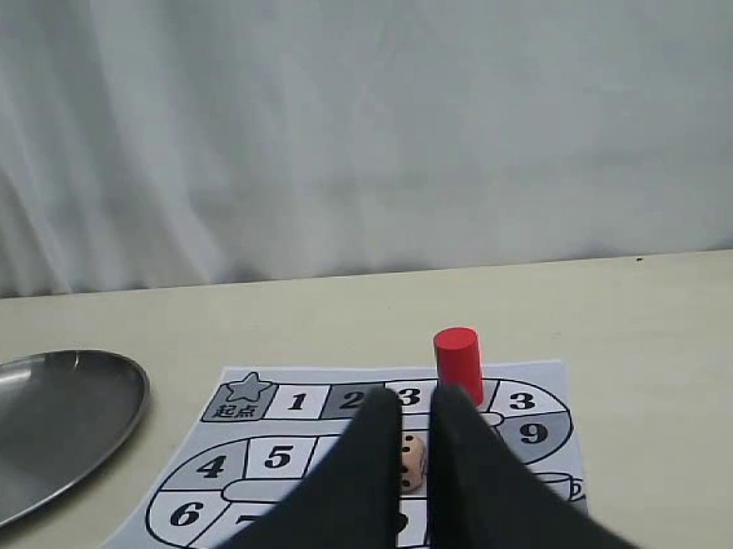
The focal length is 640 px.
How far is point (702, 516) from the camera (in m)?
0.367
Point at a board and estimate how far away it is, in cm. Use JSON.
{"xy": [264, 429], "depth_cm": 49.5}
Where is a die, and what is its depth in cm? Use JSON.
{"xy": [414, 451], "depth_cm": 41.3}
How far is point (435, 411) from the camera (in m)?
0.105
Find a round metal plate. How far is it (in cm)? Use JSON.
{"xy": [61, 410], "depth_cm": 55.7}
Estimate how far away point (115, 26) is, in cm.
66.1
